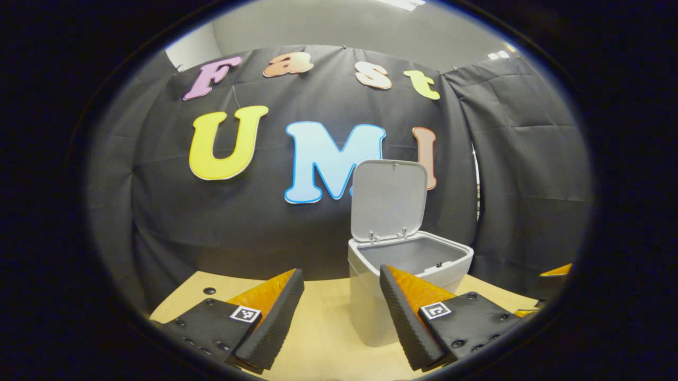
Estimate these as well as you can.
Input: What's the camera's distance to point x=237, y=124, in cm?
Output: About 53.5 centimeters.
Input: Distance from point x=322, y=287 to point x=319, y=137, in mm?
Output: Looks like 664 millimeters.
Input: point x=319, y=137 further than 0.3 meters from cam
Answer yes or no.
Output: Yes.
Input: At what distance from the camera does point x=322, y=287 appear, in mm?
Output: The camera is 581 millimeters from point x=322, y=287.
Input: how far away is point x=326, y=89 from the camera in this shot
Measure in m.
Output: It's 0.606 meters away.
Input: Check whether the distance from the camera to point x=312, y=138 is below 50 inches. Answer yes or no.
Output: Yes.
